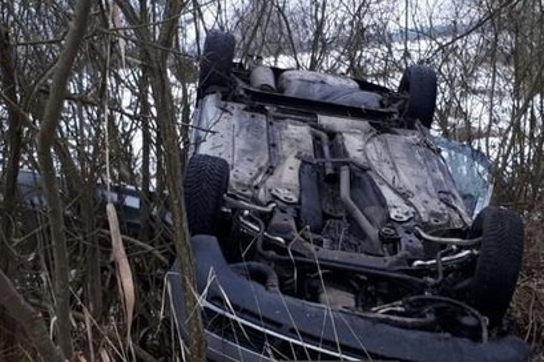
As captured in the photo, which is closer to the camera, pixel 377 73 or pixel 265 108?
pixel 265 108

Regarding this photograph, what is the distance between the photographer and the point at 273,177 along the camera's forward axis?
461cm

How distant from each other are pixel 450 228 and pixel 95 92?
7.11 feet

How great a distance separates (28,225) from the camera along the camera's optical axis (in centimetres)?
303

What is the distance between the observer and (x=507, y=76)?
867 centimetres

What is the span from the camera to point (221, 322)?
349 centimetres

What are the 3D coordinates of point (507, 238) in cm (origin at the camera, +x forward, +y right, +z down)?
(384, 106, 26)

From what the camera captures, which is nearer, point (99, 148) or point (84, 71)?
point (84, 71)

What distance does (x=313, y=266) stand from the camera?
3947 mm

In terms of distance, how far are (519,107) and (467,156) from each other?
3.03 metres

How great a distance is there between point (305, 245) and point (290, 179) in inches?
28.7

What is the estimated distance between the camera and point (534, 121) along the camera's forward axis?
8169mm

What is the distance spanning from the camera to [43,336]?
6.57 ft

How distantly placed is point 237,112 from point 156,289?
4.80 ft

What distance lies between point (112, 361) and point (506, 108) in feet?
21.9

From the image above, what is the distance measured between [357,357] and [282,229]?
982mm

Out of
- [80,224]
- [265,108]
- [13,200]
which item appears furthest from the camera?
[265,108]

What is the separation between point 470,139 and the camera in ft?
28.3

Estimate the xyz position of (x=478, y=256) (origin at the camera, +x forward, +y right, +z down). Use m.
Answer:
(3.88, 0.94, 0.34)

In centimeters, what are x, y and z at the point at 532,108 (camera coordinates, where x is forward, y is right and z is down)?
(818, 248, -69)

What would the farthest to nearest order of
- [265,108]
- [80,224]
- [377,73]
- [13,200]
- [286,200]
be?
[377,73], [265,108], [286,200], [80,224], [13,200]

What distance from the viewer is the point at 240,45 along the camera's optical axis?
928 centimetres

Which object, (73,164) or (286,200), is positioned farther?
(286,200)
